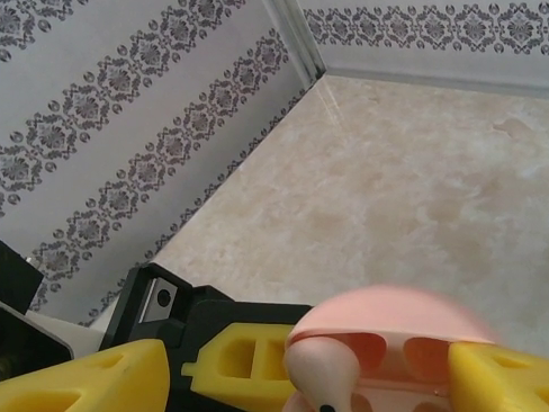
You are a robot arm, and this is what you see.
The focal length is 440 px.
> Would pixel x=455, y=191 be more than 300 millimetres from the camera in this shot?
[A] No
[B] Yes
[B] Yes
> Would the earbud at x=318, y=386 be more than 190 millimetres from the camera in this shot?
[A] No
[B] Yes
[A] No
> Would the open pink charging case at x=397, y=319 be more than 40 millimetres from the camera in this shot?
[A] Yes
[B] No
[A] Yes
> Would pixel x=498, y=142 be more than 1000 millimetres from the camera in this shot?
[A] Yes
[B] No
[B] No
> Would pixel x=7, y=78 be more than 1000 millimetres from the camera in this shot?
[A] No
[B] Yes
[A] No
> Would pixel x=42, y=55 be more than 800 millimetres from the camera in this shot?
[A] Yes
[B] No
[B] No
